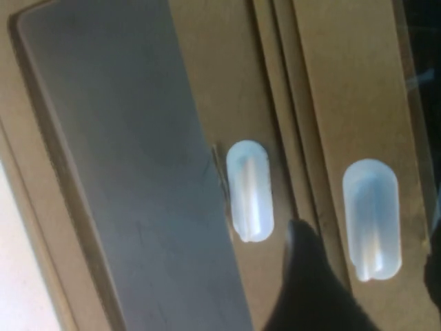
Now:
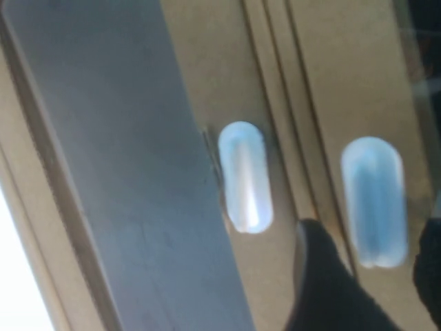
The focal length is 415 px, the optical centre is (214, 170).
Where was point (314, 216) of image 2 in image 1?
[314, 226]
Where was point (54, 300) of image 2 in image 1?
[61, 300]
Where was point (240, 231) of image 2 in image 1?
[244, 240]
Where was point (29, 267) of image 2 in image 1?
[39, 269]
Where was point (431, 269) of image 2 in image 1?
on the gripper
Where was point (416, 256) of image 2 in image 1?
on the gripper
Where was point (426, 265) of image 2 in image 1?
on the gripper
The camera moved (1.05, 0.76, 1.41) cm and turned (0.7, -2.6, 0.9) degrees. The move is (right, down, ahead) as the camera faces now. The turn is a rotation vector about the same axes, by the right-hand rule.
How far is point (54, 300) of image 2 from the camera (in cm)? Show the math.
Match in image 1: (61, 300)
Lens distortion: small
Without the rotation = (61, 300) rotated by (-0.7, 2.6, -0.9) degrees = (84, 306)
Shift in x = 84 - 54 = 30 px
Pixels from centre = 84 - 214 = -130 px
Depth = (focal length * move right - pixels from centre * move ahead) / shift = (415 * 1.05 - (-130) * 1.41) / 30 = (435.75 - (-183.3)) / 30 = 619.05 / 30 = 20.6 cm
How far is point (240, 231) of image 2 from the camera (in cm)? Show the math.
Match in image 1: (244, 240)
Lens distortion: small
Without the rotation = (244, 240) rotated by (-0.7, 2.6, -0.9) degrees = (264, 245)
Shift in x = 264 - 240 = 24 px
Pixels from centre = 264 - 214 = 50 px
Depth = (focal length * move right - pixels from centre * move ahead) / shift = (415 * 1.05 - 50 * 1.41) / 24 = (435.75 - 70.5) / 24 = 365.25 / 24 = 15.2 cm
